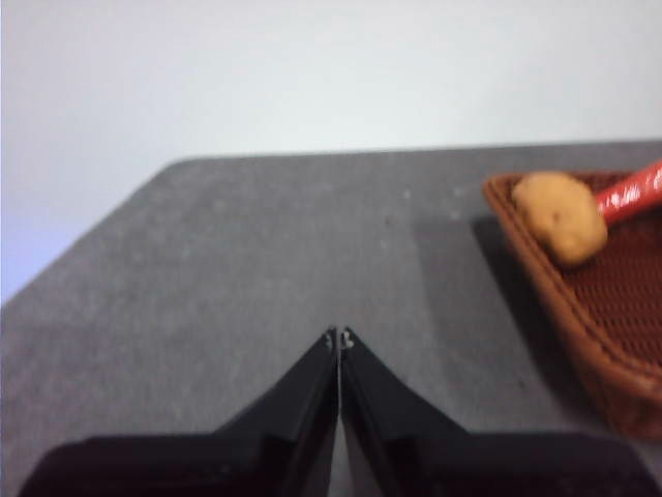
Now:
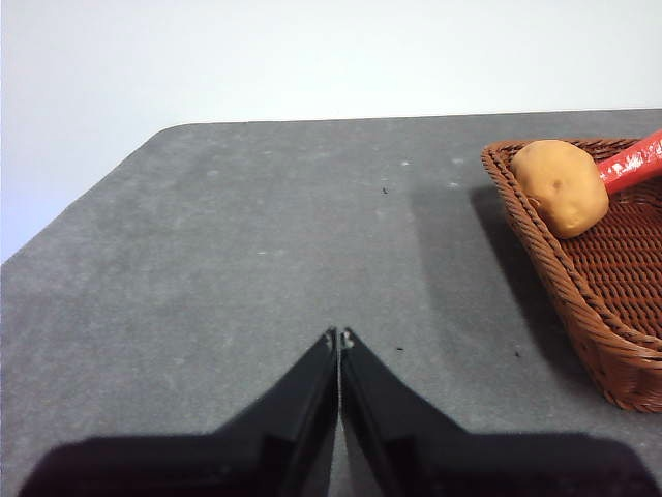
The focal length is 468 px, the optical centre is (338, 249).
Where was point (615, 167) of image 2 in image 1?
[613, 200]
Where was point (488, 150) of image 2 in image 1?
[488, 183]
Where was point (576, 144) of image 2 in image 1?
[575, 176]
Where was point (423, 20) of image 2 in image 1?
[423, 58]
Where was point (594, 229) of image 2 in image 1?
[594, 259]
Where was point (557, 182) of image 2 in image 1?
[556, 214]
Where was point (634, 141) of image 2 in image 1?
[631, 173]
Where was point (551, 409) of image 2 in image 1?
hidden
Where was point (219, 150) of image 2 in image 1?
[226, 183]
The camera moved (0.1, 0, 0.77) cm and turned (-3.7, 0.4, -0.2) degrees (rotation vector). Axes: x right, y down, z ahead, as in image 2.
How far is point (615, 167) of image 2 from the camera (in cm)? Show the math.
Match in image 1: (613, 200)
Lens distortion: small
Corrected for the turn = (613, 200) rotated by (3.7, -0.4, 0.2) degrees = (611, 170)
Disparity in x = 611 - 615 = -4 px, too small to triangulate
Depth by eye ~ 40.1 cm
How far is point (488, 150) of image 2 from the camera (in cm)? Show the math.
Match in image 1: (488, 183)
Lens distortion: small
Corrected for the turn = (488, 183) rotated by (3.7, -0.4, 0.2) degrees = (486, 153)
Disparity in y = 153 - 150 = 3 px, too small to triangulate
Depth by eye ~ 42.9 cm
